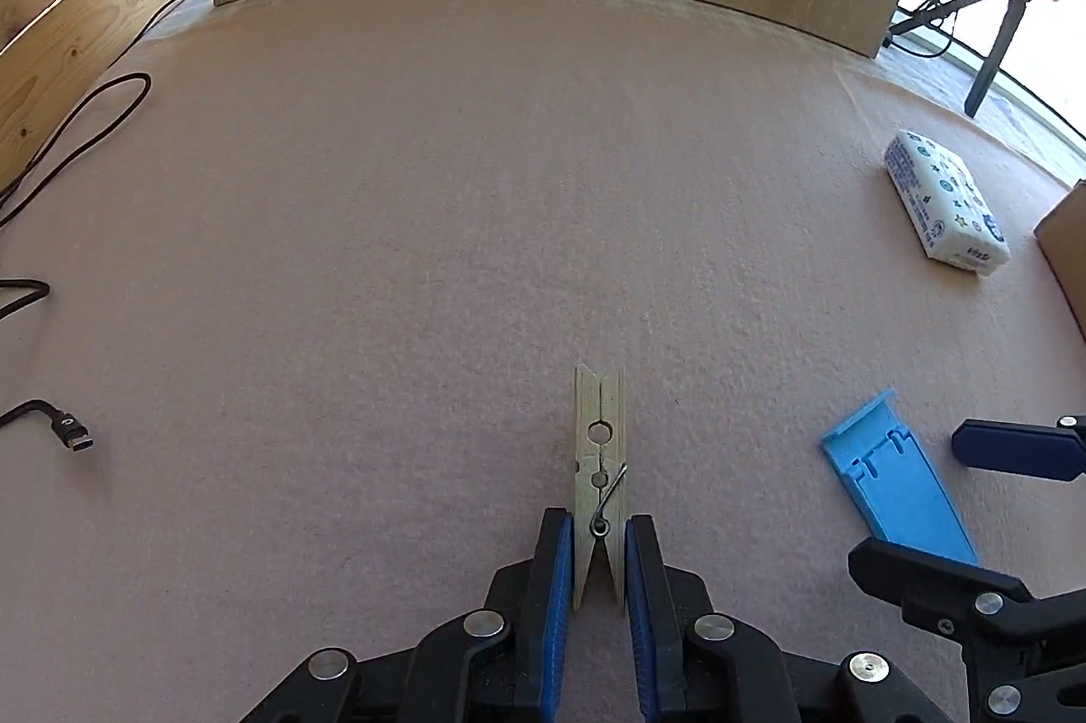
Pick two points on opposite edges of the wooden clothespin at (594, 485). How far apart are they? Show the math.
Physical size ~ 1.3 cm
Edge pixels: (575, 485), (626, 485)
Apparent size = 626 - 575 = 51 px
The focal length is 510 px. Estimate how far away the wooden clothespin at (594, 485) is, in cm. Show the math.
Distance from the camera = focal length * physical size / apparent size = 510 * 1.3 / 51 = 13.0 cm
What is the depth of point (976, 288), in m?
0.20
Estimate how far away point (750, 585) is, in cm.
12.9
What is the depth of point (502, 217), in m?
0.17
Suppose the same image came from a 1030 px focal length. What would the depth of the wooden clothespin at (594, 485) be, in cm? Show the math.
Distance from the camera = focal length * physical size / apparent size = 1030 * 1.3 / 51 = 26.3 cm
